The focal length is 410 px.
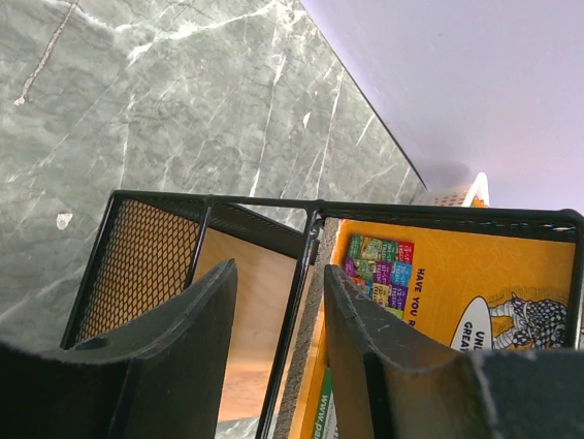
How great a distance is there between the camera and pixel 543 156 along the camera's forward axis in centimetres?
52.9

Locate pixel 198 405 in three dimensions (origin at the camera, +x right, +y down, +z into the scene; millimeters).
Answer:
(-21, 43, 92)

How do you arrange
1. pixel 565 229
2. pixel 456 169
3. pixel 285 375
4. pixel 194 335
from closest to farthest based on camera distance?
1. pixel 194 335
2. pixel 565 229
3. pixel 285 375
4. pixel 456 169

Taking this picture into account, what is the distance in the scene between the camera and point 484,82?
0.44 metres

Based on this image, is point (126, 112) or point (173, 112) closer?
point (126, 112)

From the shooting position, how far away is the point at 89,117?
0.791ft

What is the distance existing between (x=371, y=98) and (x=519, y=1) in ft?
0.69

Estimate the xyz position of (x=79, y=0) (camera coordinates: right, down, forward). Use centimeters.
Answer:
(-12.1, -12.5, 23.1)

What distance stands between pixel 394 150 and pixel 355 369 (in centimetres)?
55.5

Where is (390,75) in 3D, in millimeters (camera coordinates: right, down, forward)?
(118, -171, 481)

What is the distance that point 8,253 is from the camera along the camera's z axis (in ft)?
0.70

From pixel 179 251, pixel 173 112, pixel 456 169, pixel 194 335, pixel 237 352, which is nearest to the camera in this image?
pixel 194 335

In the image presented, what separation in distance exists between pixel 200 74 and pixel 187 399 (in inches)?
10.59

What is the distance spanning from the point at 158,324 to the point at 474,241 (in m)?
0.10

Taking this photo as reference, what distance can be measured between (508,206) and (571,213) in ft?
2.14

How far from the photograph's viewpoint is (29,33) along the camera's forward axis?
213mm

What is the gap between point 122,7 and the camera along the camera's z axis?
25.1 centimetres

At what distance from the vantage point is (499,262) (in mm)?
123

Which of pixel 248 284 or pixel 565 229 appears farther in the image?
pixel 248 284

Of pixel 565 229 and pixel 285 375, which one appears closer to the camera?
pixel 565 229

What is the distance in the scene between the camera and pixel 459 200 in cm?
56.2

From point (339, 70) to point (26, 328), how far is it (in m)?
0.38

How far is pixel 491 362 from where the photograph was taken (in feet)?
0.11
